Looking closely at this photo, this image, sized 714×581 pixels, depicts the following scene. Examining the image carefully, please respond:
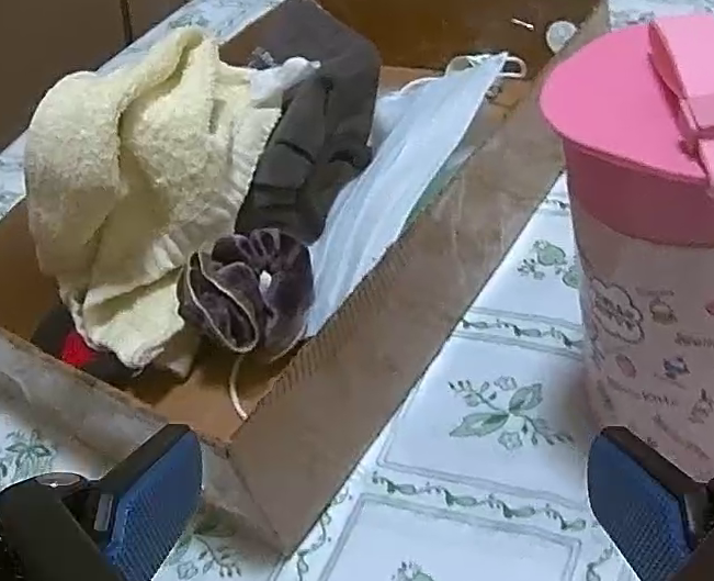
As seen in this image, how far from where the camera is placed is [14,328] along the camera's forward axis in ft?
1.342

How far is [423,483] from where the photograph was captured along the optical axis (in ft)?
0.984

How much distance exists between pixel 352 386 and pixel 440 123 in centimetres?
15.4

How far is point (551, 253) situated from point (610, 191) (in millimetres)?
163

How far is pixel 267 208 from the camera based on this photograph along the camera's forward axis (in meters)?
0.393

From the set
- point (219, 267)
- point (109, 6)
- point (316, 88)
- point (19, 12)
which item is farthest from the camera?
point (109, 6)

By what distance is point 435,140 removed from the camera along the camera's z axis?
37.9 cm

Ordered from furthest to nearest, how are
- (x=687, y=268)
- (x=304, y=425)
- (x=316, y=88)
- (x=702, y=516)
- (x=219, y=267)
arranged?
1. (x=316, y=88)
2. (x=219, y=267)
3. (x=304, y=425)
4. (x=687, y=268)
5. (x=702, y=516)

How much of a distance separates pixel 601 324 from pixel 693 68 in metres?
0.090

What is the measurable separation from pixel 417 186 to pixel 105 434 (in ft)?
0.550

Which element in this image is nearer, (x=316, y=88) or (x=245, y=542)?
(x=245, y=542)

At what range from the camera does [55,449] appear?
359 mm

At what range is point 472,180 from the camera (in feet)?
1.103

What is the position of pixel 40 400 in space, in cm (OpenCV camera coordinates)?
(-14.3, 5.0, 35.0)

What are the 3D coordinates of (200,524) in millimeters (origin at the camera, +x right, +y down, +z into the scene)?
(-62, 92, 312)

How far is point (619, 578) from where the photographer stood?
0.822 feet

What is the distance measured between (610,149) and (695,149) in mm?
24

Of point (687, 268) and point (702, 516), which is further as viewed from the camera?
point (687, 268)

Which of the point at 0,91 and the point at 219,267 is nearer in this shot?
the point at 219,267

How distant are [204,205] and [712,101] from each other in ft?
0.770

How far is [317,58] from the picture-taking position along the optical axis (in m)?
0.426

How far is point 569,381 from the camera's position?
0.321 m

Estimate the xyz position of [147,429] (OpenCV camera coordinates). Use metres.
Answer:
(-0.073, 0.049, 0.277)
